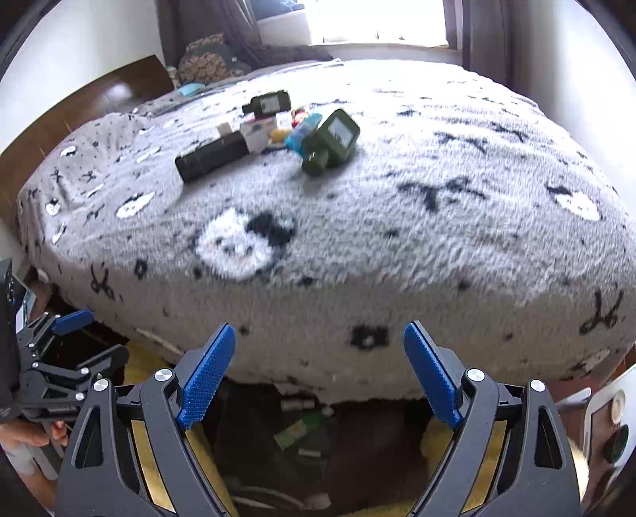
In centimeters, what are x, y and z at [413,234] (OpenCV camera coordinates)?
(7.0, -1.9, 16.9)

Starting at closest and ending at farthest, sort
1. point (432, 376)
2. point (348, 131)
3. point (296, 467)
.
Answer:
point (432, 376) < point (348, 131) < point (296, 467)

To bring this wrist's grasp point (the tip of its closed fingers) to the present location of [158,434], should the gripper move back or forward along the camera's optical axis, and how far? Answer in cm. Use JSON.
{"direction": "back", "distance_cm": 8.6}

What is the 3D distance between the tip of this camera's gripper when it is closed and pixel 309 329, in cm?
4.8

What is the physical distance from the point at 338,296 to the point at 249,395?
526 millimetres

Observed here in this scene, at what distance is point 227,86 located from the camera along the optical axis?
1007 millimetres

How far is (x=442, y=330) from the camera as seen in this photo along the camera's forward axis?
5.84 inches

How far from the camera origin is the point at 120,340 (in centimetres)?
57.1

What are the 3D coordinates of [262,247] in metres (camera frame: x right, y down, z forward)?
(-0.043, -0.011, 0.191)

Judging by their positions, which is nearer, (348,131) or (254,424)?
(348,131)

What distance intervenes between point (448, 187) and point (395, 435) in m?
0.516

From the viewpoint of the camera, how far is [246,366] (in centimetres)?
24.7

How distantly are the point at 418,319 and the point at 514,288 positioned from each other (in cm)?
7.7

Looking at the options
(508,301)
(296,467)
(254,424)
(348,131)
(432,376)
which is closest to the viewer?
(432,376)

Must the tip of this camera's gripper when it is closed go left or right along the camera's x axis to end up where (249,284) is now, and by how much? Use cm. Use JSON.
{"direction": "left", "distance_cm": 5.3}

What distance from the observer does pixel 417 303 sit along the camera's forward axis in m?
0.152

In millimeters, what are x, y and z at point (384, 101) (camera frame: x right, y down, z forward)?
(130, -308, 387)

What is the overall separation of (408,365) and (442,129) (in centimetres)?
31.2

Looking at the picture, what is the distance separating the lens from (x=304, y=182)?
0.233 metres

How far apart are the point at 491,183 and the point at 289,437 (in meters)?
0.610

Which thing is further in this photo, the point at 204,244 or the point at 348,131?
the point at 348,131

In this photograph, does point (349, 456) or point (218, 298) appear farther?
point (349, 456)

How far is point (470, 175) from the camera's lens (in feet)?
0.666

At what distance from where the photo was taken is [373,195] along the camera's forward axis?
0.199 metres

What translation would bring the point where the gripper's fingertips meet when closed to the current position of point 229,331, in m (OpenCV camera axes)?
(-0.044, -0.002, -0.018)

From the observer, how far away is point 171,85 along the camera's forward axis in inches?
47.89

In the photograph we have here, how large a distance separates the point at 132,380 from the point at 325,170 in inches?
25.90
